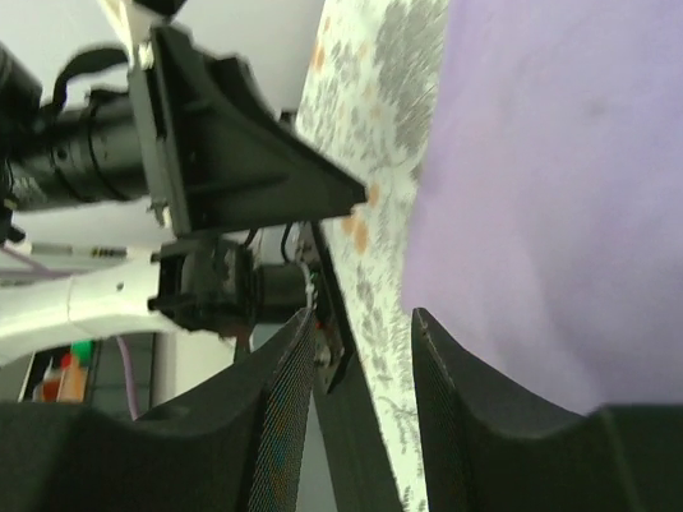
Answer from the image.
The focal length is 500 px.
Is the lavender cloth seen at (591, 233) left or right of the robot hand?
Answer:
Right.
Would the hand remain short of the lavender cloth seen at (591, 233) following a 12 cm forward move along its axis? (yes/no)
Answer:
No.
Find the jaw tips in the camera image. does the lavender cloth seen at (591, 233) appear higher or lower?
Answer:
Higher.
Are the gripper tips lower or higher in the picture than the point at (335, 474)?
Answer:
Higher.
